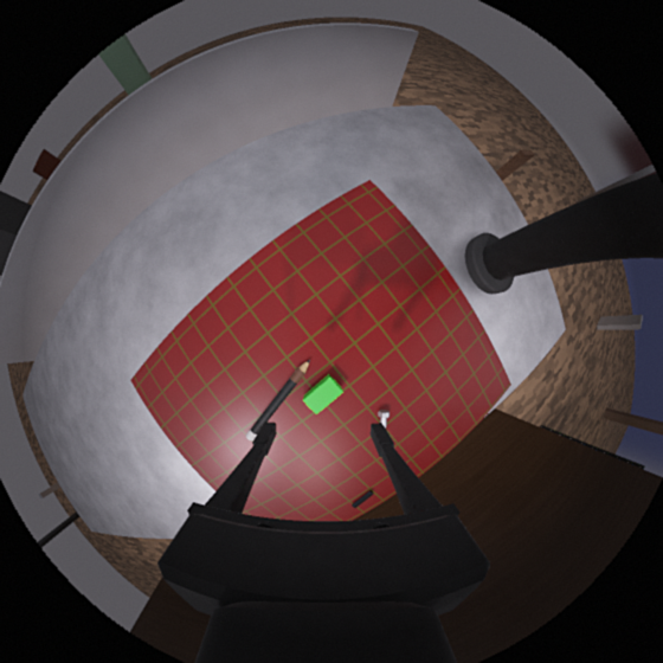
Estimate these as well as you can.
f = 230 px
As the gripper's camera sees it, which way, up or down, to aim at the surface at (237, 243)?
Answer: up
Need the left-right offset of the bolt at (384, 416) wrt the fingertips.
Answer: 2.8 inches to the right
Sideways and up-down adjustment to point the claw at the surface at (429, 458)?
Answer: 5.8 inches to the right / 4.6 inches down
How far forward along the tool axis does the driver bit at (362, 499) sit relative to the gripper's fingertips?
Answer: about 4.0 inches
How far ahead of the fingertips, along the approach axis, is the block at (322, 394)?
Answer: about 3.6 inches
